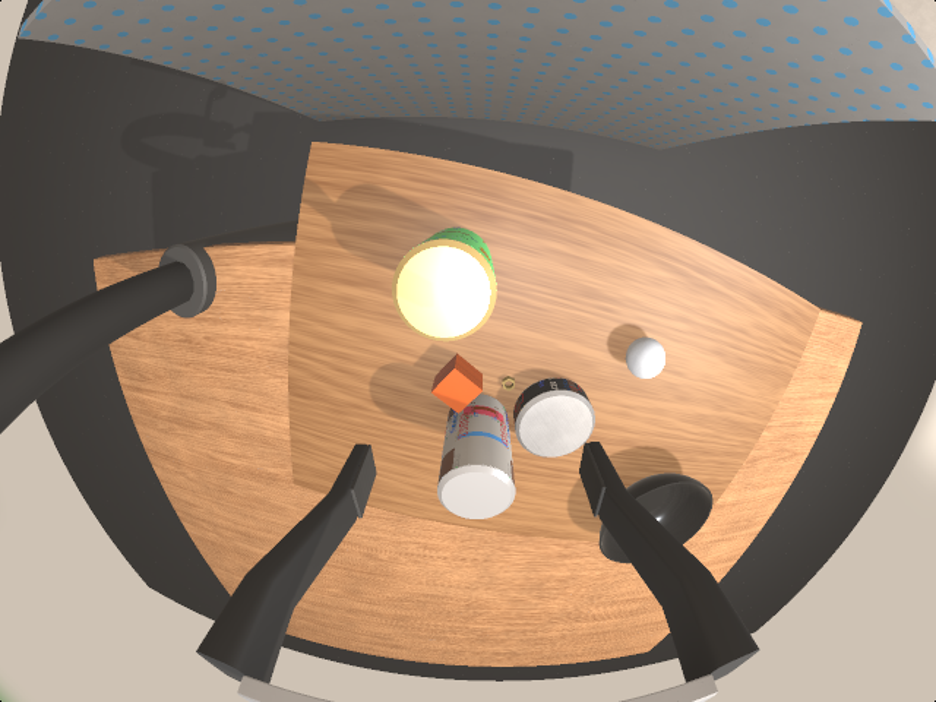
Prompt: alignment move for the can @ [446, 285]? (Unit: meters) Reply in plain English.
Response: The offset is 0.019 metres left and 0.045 metres up.

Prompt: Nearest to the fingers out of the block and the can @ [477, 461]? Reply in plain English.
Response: The answer is the can.

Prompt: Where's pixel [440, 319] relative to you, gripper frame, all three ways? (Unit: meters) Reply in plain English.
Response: 0.023 metres left, 0.024 metres up and 0.106 metres forward to get there.

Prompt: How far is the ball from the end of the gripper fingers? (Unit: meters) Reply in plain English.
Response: Roughly 0.251 metres.

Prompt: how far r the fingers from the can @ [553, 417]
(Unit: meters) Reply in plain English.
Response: Around 0.233 metres to the can @ [553, 417].

